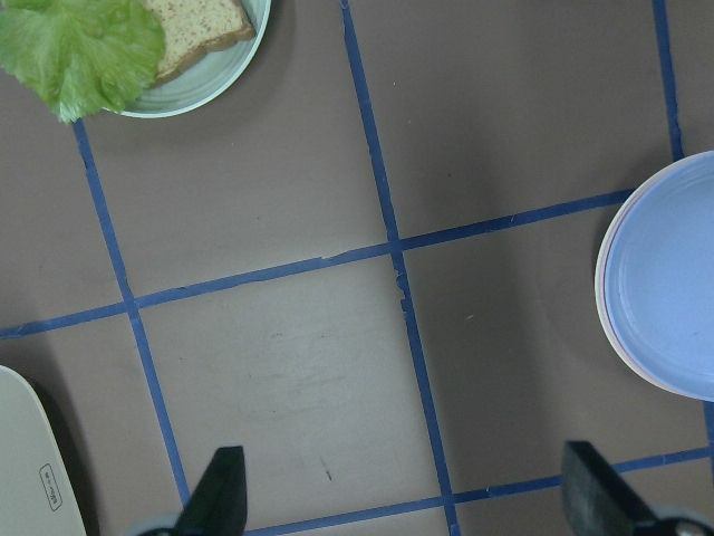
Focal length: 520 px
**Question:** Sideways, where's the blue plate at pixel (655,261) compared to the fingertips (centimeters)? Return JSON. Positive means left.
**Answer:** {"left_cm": -23}

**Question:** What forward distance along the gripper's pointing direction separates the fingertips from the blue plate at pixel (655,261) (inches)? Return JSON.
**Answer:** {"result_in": 11}

